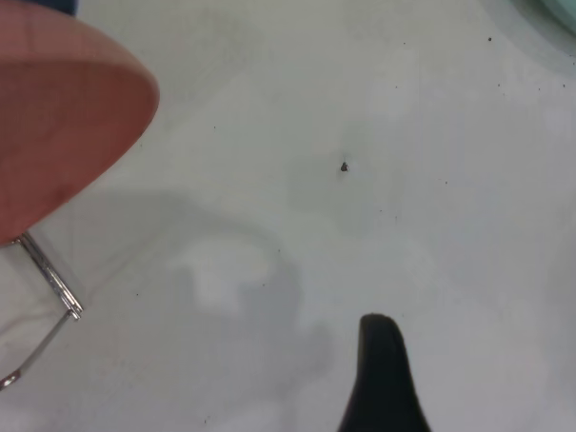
What depth does the camera see the green plate at? Use cm.
Answer: Around 34.7 centimeters
